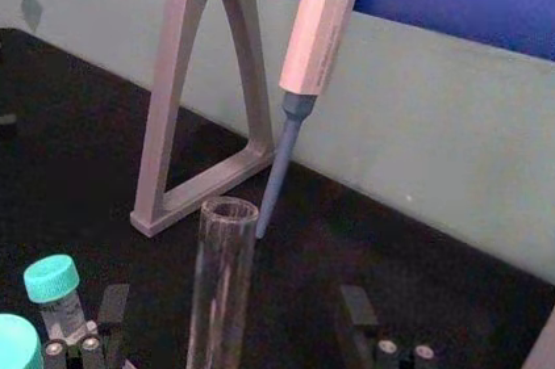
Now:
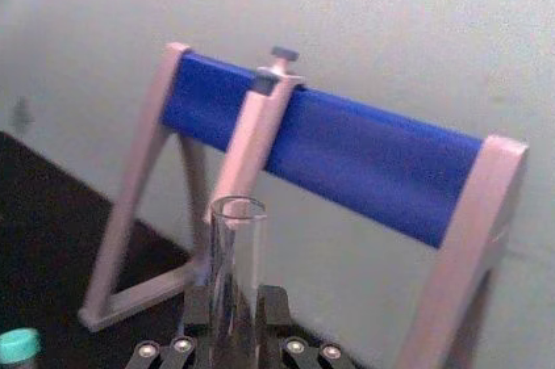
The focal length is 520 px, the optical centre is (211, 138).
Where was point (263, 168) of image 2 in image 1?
[352, 9]
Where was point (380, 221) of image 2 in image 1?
[548, 56]
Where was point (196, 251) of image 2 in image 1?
[255, 133]
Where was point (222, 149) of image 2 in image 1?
out of view
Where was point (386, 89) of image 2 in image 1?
out of view
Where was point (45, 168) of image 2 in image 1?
[67, 61]
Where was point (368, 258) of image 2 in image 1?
[480, 117]
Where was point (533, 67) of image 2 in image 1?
out of view
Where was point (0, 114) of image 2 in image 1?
[8, 12]
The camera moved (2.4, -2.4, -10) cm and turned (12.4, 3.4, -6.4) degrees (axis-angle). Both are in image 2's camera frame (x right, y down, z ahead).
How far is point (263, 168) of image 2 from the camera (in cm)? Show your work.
Same point in image 1: (352, 9)
Lens distortion: small
Without the rotation = (352, 9) rotated by (-12.4, -3.4, 6.4) degrees = (323, 139)
Shift in x = 323 − 263 = 60 px
Pixels from centre = 323 − 211 = 112 px
Depth = (focal length × move right − pixels from centre × move ahead) / shift = (520 × 2.4 − 112 × (-10)) / 60 = (1248 − (-1120)) / 60 = 2368 / 60 = 39.5 cm
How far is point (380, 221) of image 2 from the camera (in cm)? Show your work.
Same point in image 1: (548, 56)
Lens distortion: small
Without the rotation = (548, 56) rotated by (-12.4, -3.4, 6.4) degrees = (505, 205)
Shift in x = 505 − 380 = 125 px
Pixels from centre = 505 − 211 = 294 px
Depth = (focal length × move right − pixels from centre × move ahead) / shift = (520 × 2.4 − 294 × (-10)) / 125 = (1248 − (-2940)) / 125 = 4188 / 125 = 33.5 cm
